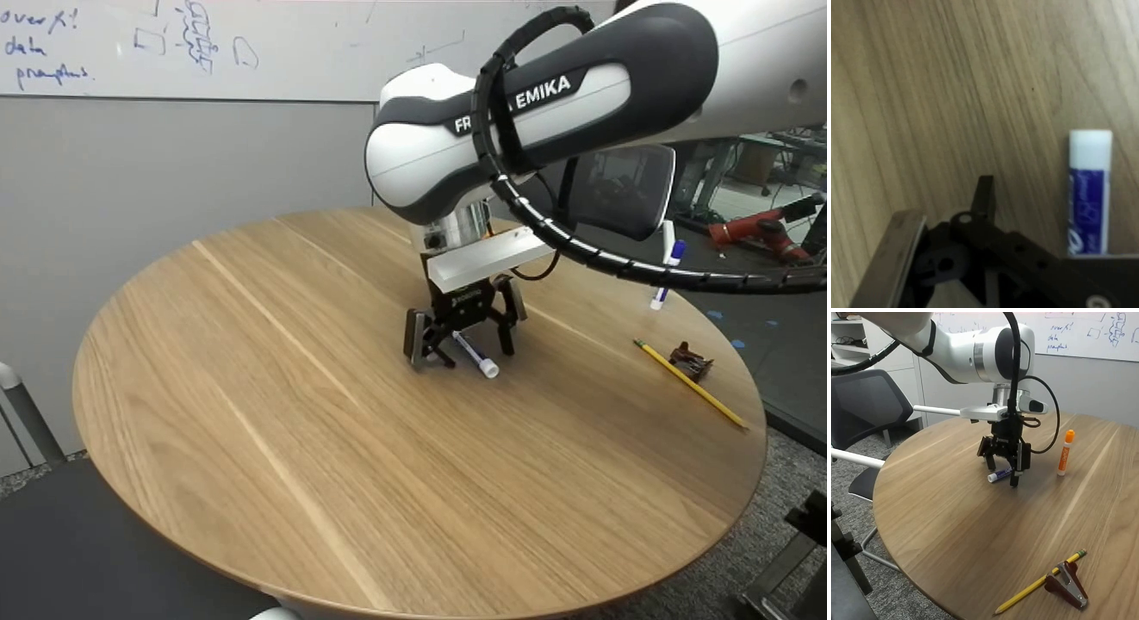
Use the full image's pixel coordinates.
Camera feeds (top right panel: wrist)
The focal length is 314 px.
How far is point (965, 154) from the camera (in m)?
0.17
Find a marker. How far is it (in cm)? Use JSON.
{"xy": [1088, 197], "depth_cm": 14.6}
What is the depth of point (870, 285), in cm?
8.3
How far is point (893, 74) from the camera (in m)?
0.18
